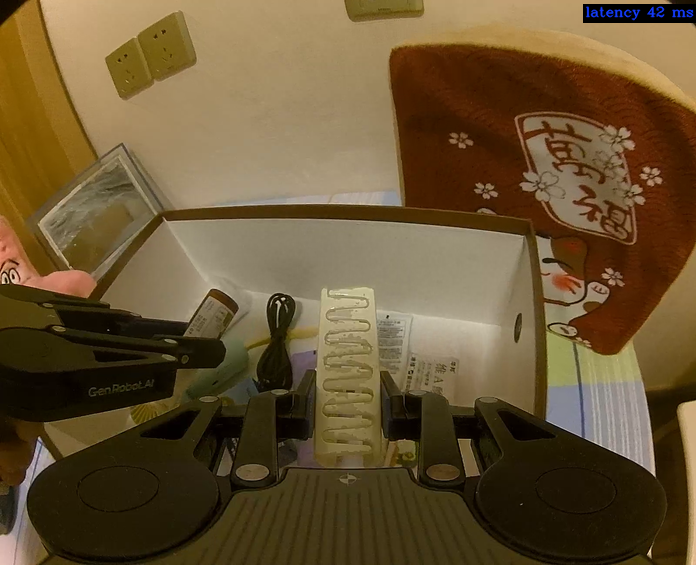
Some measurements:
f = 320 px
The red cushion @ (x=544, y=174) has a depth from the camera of 16.9 cm.
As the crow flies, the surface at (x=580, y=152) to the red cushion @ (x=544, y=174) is 3.3 cm.
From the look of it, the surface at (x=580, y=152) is 13.9 cm from the camera.
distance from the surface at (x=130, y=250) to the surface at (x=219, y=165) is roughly 24.5 cm
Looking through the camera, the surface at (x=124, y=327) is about 16.8 cm away.
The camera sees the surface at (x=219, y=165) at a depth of 45.0 cm.
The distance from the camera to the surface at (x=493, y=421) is 7.4 cm.
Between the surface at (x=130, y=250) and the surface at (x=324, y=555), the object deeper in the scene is the surface at (x=130, y=250).
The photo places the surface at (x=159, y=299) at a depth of 31.2 cm.
